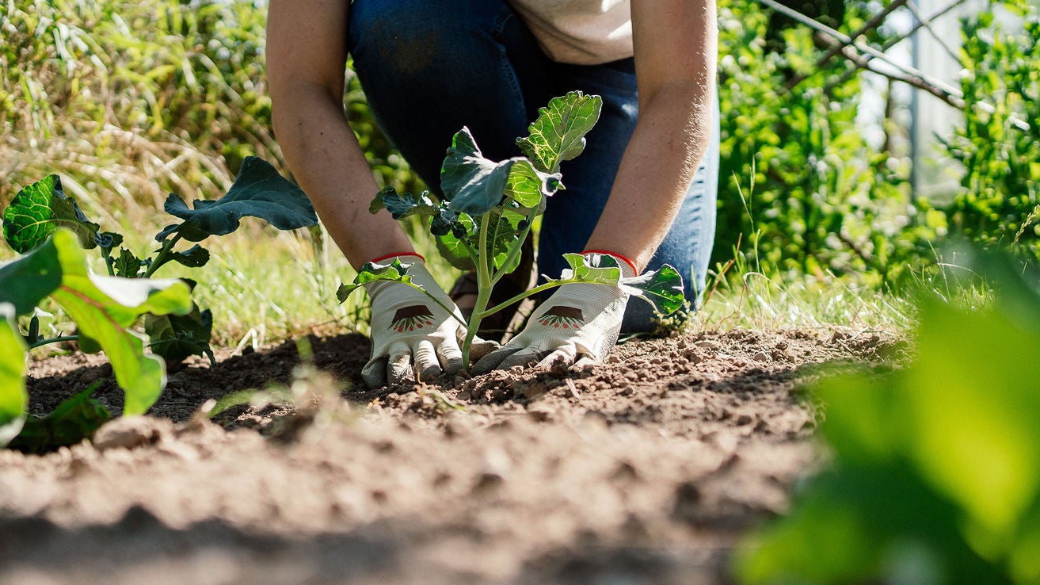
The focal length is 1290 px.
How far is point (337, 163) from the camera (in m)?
1.42
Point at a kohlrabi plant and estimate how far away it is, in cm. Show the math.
Location: (510, 212)
Edge pixels: (374, 212), (672, 267)
Size in the image = √((672 − 374)² + (267 − 212)²) = 303 px
Physical size ≈ 26.5 cm
Distance = focal length × physical size / size in the image = 1290 × 26.5 / 303 = 112.8 cm
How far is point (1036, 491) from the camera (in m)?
0.56
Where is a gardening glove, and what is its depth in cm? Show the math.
Location: (567, 326)
Edge pixels: (474, 374), (634, 273)
Size in the image = √((634 − 474)² + (374 − 273)²) = 189 px
Physical size ≈ 18.4 cm
Distance = focal length × physical size / size in the image = 1290 × 18.4 / 189 = 125.6 cm
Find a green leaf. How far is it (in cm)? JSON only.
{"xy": [87, 307], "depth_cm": 91.9}
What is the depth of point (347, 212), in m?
1.40
